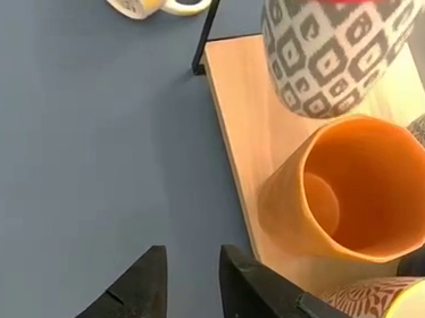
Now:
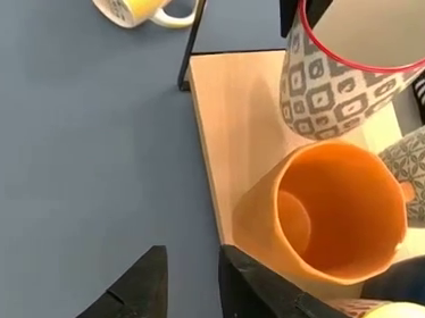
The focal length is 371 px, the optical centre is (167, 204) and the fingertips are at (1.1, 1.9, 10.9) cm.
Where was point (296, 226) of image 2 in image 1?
[324, 208]
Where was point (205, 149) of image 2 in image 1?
[225, 135]
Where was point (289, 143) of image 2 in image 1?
[311, 124]
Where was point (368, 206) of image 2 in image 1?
[399, 181]
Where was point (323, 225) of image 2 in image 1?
[352, 205]
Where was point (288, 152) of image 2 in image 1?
[310, 132]
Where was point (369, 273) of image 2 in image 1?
[405, 249]
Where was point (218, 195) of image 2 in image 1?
[242, 182]
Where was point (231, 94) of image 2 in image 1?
[249, 78]
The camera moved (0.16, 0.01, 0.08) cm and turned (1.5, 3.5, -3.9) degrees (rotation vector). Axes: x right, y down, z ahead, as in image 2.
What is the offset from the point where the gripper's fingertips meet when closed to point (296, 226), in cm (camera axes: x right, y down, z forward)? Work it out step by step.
Same point in image 1: (324, 208)
Lens distortion: small
Corrected for the turn = (324, 208) rotated by (-1.5, -3.5, 3.9) degrees = (297, 227)
Disparity in x = 297 − 296 = 1 px, too small to triangulate
Estimated depth ≈ 31.2 cm
Right of the camera = (x − centre x) × depth / focal length = (296 − 167) × 31.2 / 371 = 10.8 cm
Down from the camera = (y − centre y) × depth / focal length = (226 − 204) × 31.2 / 371 = 1.9 cm
From the fingertips = (right, down, depth) − fingertips = (10.8, 1.9, 31.2) − (1.1, 1.9, 10.9) = (9.7, 0.0, 20.3) cm
Would the fingertips close on that exact spot? no
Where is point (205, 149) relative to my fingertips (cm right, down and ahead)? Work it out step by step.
Same point in image 1: (225, 135)
Lens distortion: small
Corrected for the turn = (225, 135) rotated by (-1.5, -3.5, 3.9) degrees = (206, 149)
Disparity in x = 206 − 205 = 1 px, too small to triangulate
Estimated depth ≈ 31.9 cm
Right of the camera = (x − centre x) × depth / focal length = (205 − 167) × 31.9 / 371 = 3.3 cm
Down from the camera = (y − centre y) × depth / focal length = (149 − 204) × 31.9 / 371 = -4.7 cm
From the fingertips = (right, down, depth) − fingertips = (3.3, -4.7, 31.9) − (1.1, 1.9, 10.9) = (2.2, -6.6, 21.0) cm
Would the fingertips close on that exact spot? no
